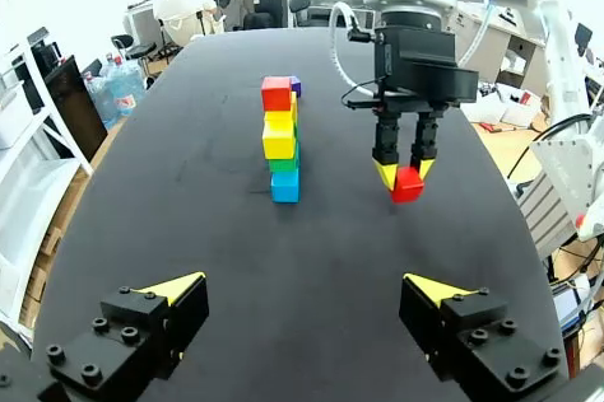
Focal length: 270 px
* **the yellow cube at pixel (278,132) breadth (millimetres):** 33
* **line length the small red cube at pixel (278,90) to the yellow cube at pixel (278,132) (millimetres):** 48
